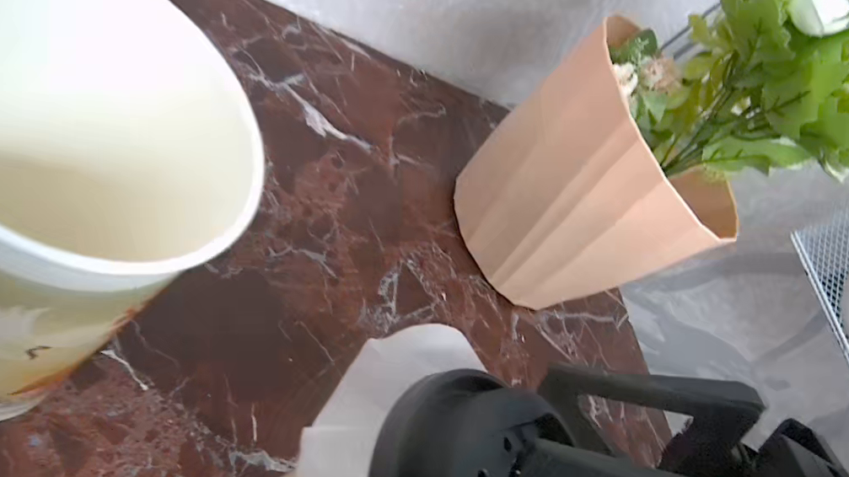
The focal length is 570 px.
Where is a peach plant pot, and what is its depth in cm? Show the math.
Location: (575, 216)
Edge pixels: (529, 97), (634, 279)
Size in the image = √((634 − 529)² + (279 − 97)²) = 210 px
Physical size ≈ 16.4 cm
Distance from the camera = focal length × physical size / size in the image = 570 × 16.4 / 210 = 44.5 cm
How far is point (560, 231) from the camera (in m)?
0.451
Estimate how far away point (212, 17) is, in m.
0.413
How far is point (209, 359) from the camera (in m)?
0.317
